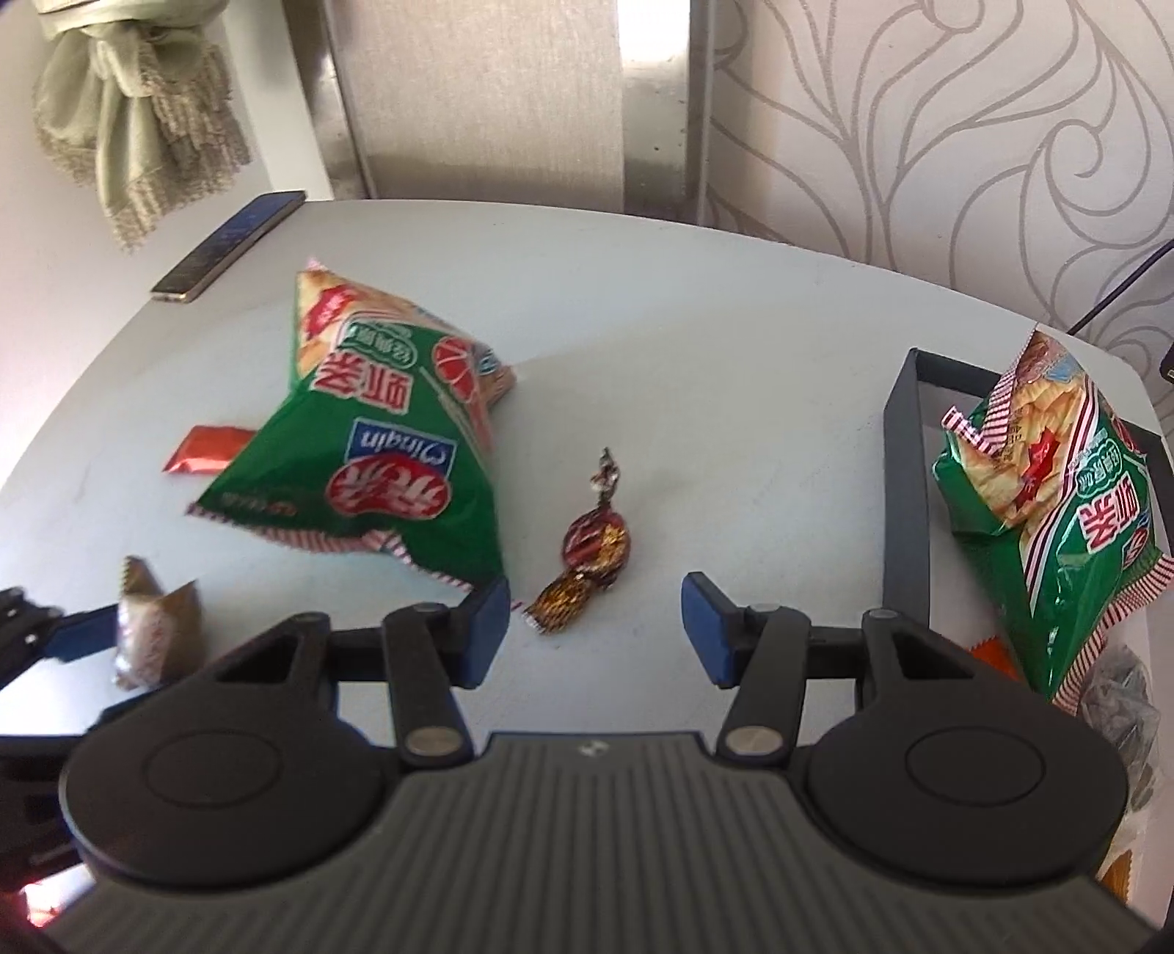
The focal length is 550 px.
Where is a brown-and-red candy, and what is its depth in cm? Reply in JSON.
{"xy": [596, 544], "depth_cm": 18.5}
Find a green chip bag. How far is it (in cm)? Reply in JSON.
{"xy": [373, 455], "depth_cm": 15.0}
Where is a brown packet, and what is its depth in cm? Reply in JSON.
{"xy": [161, 647], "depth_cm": 14.3}
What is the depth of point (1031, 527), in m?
0.139
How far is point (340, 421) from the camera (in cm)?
14.7
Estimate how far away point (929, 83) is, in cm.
27.8
